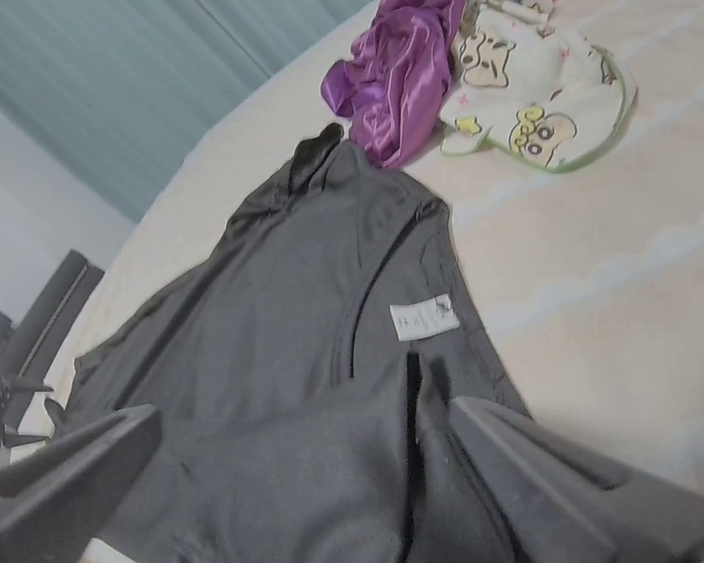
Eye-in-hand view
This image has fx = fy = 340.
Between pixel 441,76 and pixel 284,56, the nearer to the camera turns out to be pixel 441,76.
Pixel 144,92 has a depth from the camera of 1498 millimetres.
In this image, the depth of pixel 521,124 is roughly 198 millimetres.
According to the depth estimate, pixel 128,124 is 1638 millimetres from the camera.
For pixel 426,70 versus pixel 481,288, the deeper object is pixel 426,70.
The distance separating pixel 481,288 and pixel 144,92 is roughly 2061 millimetres.
